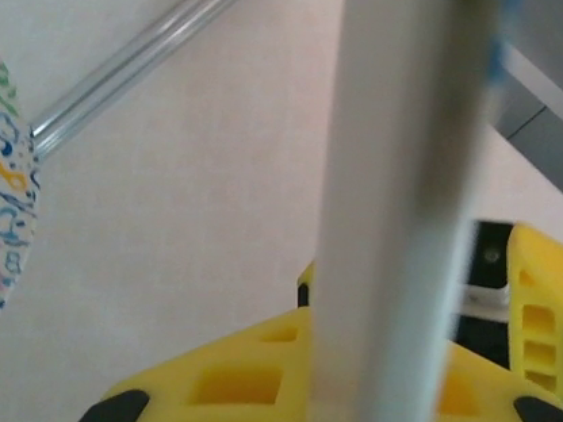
What's the depth to pixel (71, 12)?
22.7 inches
camera to pixel (536, 323) distance pls
6.7 inches
How far is pixel (192, 4) from me, looking through this camera?
27.9 inches
How far off is pixel (555, 29) from whoever took this picture?
110.6 inches
